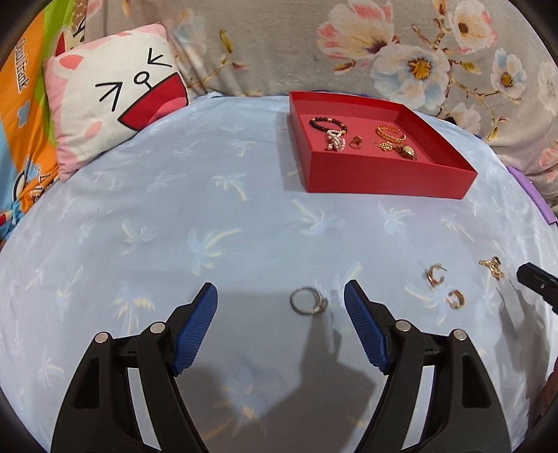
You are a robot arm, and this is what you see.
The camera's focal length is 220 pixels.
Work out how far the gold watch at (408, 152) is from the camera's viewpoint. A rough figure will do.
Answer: The gold watch at (408, 152) sits about 27 centimeters away.
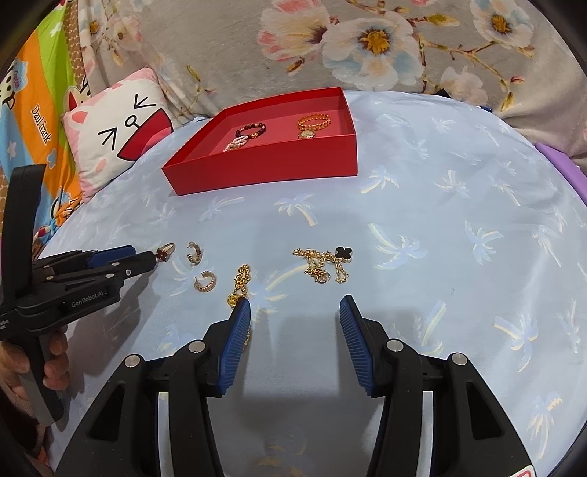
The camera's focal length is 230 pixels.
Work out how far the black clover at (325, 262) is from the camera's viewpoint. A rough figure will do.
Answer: The black clover at (325, 262) sits about 16 centimeters away.
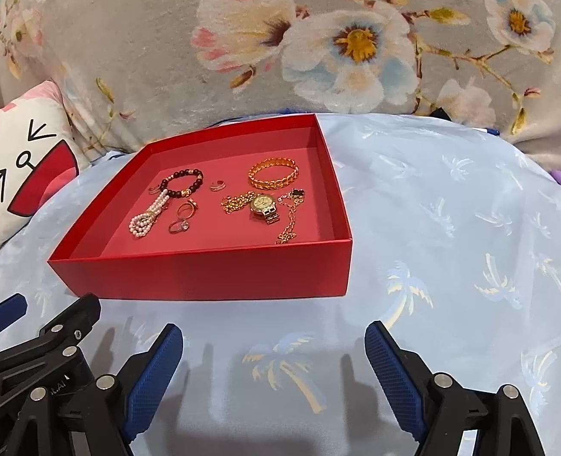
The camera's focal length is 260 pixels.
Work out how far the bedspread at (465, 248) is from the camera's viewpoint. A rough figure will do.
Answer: The bedspread at (465, 248) sits about 19 centimeters away.
